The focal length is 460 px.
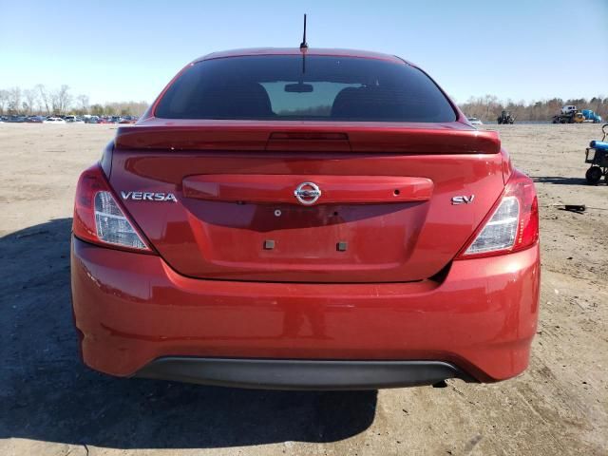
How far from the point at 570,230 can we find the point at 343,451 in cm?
512

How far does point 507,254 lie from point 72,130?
4351cm

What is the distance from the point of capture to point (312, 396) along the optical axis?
2439 mm

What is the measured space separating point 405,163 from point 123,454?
1.73m

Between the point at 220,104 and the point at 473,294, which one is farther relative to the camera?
the point at 220,104

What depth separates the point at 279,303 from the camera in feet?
5.44

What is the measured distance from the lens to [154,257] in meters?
1.71

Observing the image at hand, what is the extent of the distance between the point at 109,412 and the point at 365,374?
137 cm

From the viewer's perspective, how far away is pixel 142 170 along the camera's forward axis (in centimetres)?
170

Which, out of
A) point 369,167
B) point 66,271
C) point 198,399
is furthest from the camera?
point 66,271

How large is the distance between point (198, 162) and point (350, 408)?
58.4 inches

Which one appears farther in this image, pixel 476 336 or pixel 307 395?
pixel 307 395

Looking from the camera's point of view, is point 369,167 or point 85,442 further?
point 85,442

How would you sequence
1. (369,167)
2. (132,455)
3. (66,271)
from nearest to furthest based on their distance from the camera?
(369,167) → (132,455) → (66,271)

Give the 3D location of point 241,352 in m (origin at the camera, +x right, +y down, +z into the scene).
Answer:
(-0.23, 0.46, 1.70)

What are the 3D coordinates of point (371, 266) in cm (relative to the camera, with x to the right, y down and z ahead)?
(25, 14, 169)

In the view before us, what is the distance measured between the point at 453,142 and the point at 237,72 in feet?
4.41

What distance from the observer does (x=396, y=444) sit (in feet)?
6.89

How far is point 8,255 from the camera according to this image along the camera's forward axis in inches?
178

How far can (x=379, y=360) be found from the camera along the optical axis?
5.61 ft

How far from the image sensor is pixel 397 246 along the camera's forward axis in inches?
66.4

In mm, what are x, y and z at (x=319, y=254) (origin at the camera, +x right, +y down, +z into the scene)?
(58, 96, 1687)

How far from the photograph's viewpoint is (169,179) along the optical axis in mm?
1672
